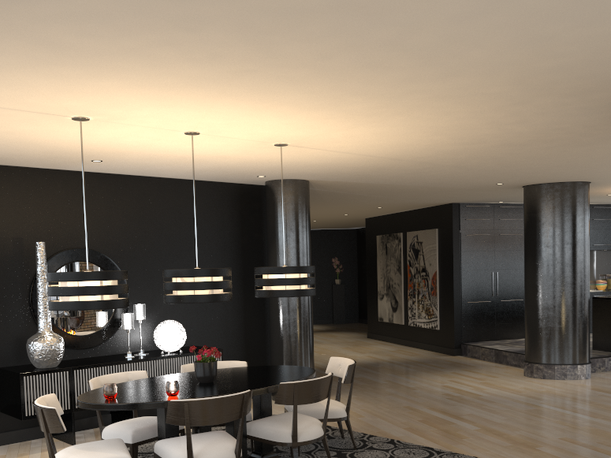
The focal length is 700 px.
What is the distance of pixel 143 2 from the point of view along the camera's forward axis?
2.92m

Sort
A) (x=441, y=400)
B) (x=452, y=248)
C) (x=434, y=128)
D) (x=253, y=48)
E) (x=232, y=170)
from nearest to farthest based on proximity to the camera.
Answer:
(x=253, y=48)
(x=434, y=128)
(x=232, y=170)
(x=441, y=400)
(x=452, y=248)

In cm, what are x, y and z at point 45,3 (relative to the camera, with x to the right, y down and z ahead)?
(-103, -88, 291)

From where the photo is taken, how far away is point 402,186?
965 cm

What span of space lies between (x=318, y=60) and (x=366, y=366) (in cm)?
818

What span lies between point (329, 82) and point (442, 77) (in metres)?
0.65

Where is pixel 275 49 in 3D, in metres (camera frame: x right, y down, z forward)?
(-0.14, -0.87, 3.54)

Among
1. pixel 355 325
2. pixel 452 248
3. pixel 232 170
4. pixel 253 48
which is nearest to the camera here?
pixel 253 48

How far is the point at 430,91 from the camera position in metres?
4.42

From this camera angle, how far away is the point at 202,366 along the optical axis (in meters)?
5.42

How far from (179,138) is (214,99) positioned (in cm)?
135

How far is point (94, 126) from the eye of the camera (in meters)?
5.27

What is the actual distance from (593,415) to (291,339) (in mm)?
3552

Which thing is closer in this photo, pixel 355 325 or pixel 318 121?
pixel 318 121

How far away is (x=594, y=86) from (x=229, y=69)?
2.25m

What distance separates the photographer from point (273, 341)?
8.57 meters

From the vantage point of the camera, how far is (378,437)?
21.3 ft

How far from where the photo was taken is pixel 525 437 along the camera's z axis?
6369mm

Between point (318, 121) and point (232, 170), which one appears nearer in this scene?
point (318, 121)

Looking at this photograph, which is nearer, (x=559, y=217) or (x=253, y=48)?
(x=253, y=48)

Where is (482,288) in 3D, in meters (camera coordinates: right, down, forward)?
(3.20, 1.07, 12.49)

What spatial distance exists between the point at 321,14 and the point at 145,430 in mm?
3642

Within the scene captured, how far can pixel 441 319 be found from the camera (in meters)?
12.7
